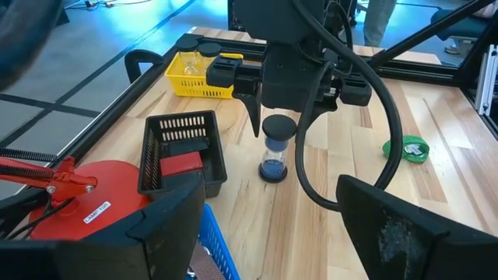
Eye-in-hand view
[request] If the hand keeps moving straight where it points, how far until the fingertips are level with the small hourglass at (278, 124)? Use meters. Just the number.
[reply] 0.230
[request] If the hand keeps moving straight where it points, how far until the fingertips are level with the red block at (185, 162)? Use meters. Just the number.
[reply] 0.261
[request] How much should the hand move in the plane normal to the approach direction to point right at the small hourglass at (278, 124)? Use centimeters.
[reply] right by 2.7 / down by 3.8
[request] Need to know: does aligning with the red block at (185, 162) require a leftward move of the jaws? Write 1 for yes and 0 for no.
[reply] 1
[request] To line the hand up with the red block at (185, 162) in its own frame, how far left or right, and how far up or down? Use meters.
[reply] left by 0.112 / down by 0.109
